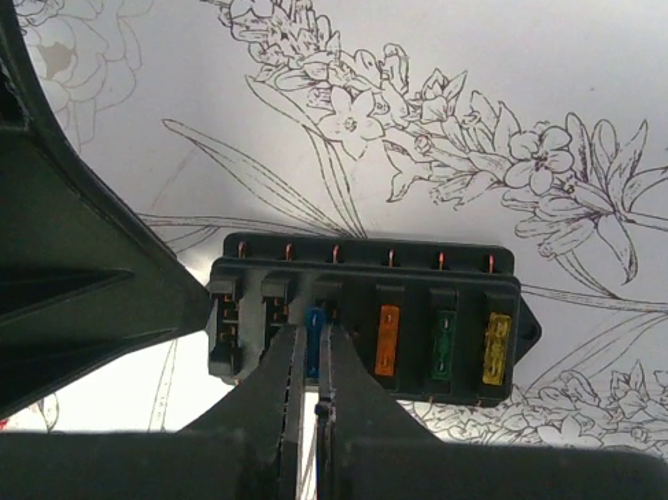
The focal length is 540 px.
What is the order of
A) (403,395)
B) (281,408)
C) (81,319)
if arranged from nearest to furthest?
(281,408)
(81,319)
(403,395)

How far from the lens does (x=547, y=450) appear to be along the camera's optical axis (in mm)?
34

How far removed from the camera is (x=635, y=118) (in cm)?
17.2

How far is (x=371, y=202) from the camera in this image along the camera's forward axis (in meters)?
0.18

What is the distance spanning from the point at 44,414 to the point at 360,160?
0.15 meters

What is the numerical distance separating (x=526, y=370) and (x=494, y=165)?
0.07 m

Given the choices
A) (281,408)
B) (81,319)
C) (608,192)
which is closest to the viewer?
(281,408)

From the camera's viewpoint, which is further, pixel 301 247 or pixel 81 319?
pixel 301 247

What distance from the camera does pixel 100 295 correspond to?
0.13 meters

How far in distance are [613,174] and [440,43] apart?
0.07m

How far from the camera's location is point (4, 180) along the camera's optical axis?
0.10 meters

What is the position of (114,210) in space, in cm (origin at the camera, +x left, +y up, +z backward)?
(4.8, 0.9, -11.6)

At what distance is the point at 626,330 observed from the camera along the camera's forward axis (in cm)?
17.7

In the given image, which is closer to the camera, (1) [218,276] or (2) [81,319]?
(2) [81,319]

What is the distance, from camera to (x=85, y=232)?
0.11m

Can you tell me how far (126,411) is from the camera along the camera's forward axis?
7.71 inches

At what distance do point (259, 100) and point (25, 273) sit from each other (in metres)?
0.10

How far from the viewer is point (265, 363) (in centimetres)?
11.0

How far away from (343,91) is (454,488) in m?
0.16

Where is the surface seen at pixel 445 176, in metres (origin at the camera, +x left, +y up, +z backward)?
(-0.036, 0.024, -0.179)

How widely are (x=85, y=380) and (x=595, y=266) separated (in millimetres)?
184

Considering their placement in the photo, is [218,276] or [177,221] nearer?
[218,276]

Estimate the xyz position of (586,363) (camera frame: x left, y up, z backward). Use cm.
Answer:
(-8.4, -3.8, -17.8)
